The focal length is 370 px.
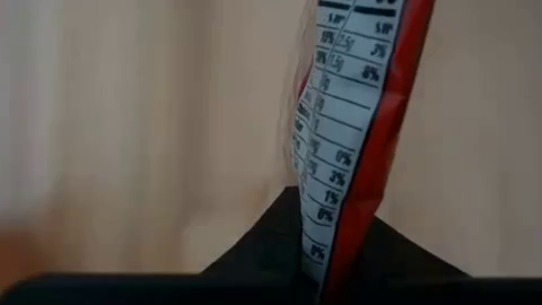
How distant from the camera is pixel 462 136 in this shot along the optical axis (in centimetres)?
21.2

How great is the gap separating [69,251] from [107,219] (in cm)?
3.2

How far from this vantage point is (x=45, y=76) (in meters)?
0.251

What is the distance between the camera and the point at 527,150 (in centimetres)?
20.6

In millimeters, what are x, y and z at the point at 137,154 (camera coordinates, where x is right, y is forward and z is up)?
(-85, 236, -1)

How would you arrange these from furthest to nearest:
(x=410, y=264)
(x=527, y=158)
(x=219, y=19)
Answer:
1. (x=219, y=19)
2. (x=527, y=158)
3. (x=410, y=264)

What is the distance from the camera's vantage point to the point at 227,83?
0.234 meters

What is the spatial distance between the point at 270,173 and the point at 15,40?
0.203 m

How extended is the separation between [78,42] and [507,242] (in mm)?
298

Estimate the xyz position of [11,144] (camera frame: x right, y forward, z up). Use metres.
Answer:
(-0.173, 0.248, 0.006)

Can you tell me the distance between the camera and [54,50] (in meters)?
0.252

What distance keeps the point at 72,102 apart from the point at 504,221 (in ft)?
0.914

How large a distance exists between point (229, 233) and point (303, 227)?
159 millimetres

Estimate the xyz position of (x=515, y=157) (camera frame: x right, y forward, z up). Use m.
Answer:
(0.142, 0.207, -0.003)

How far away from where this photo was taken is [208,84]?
0.235m

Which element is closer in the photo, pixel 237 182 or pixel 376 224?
pixel 376 224

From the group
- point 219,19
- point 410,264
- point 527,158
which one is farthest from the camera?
point 219,19

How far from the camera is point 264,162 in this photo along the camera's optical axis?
226 millimetres

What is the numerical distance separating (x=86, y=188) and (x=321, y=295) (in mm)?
213

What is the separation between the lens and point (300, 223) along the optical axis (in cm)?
8.0

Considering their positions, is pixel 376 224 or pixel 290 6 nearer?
pixel 376 224

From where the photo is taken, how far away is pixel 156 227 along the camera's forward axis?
0.230 metres
